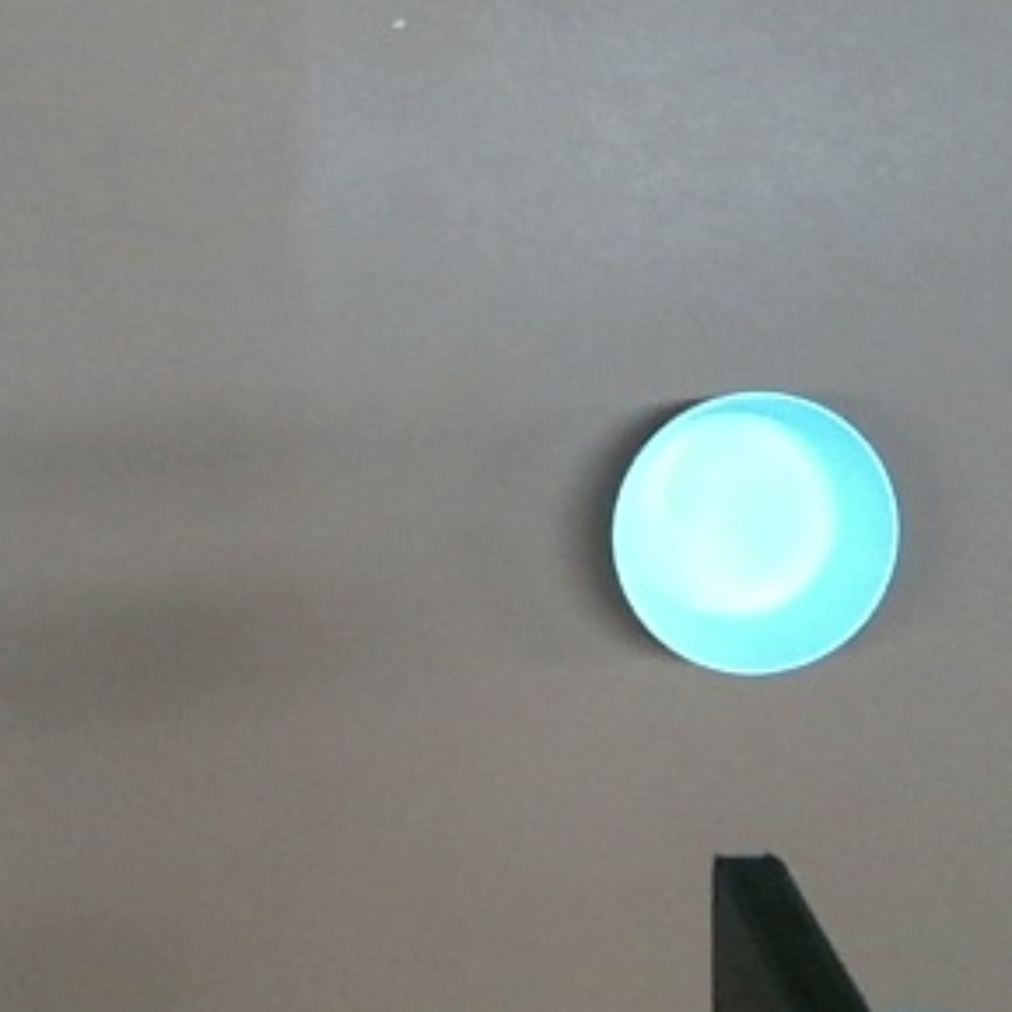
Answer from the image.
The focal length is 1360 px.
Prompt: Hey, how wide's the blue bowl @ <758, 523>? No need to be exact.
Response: 0.12 m

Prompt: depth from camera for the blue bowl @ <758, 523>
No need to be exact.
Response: 0.60 m

